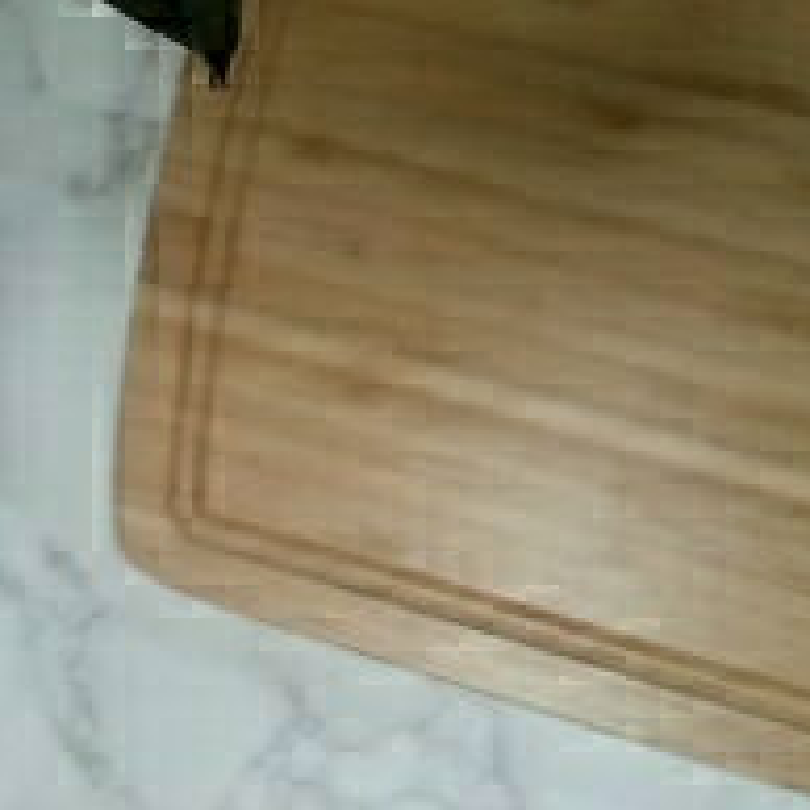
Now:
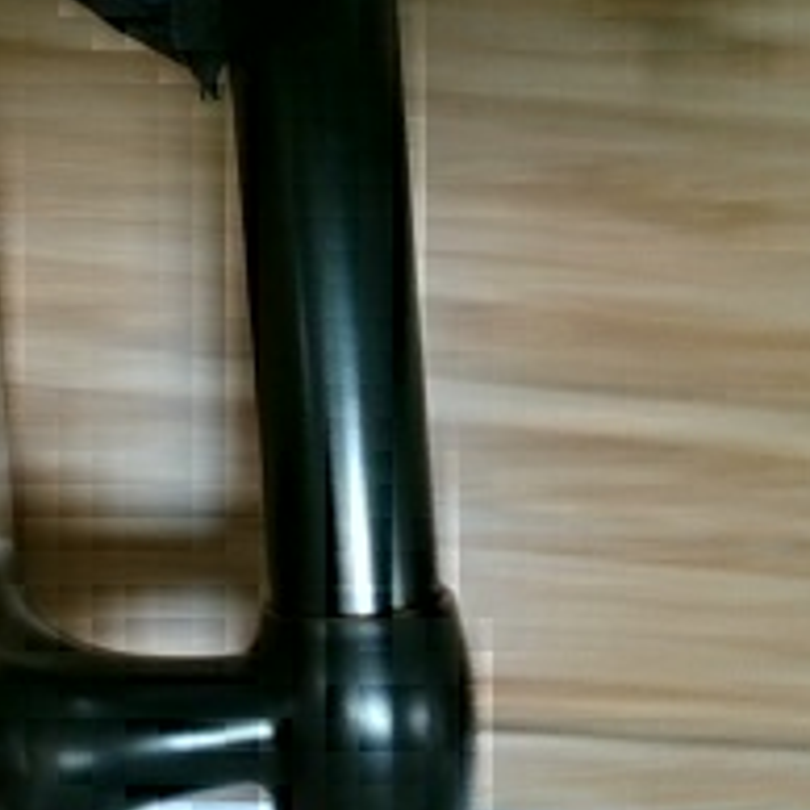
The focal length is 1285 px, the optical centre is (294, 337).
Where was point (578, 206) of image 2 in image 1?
[758, 323]
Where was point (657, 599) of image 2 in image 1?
[774, 617]
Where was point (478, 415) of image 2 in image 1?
[659, 456]
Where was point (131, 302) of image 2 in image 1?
[431, 334]
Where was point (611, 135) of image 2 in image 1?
[791, 277]
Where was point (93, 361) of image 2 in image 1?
[399, 368]
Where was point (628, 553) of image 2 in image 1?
[756, 578]
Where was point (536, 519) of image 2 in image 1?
[690, 539]
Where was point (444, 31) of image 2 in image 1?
[680, 188]
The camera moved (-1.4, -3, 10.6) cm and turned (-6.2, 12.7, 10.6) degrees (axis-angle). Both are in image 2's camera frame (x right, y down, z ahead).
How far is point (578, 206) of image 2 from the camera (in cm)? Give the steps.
In image 1: (758, 323)
Lens distortion: small
Without the rotation = (758, 323) rotated by (6.2, -12.7, -10.6) degrees = (437, 132)
Parallax in x = 437 - 578 = -141 px
Pixels from centre = 437 - 294 = 143 px
Depth = (focal length * move right - pixels from centre * move ahead) / parallax = (1285 * (-1.4) - 143 * 10.6) / (-141) = (-1799 - 1515.8) / (-141) = -3314.8 / (-141) = 23.5 cm
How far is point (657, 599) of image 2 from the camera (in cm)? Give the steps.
In image 1: (774, 617)
Lens distortion: small
Without the rotation = (774, 617) rotated by (6.2, -12.7, -10.6) degrees = (494, 402)
Parallax in y = 402 - 599 = -197 px
Pixels from centre = 402 - 337 = 65 px
Depth = (focal length * move down - pixels from centre * move ahead) / parallax = (1285 * (-3) - 65 * 10.6) / (-197) = (-3855 - 689) / (-197) = -4544 / (-197) = 23.1 cm
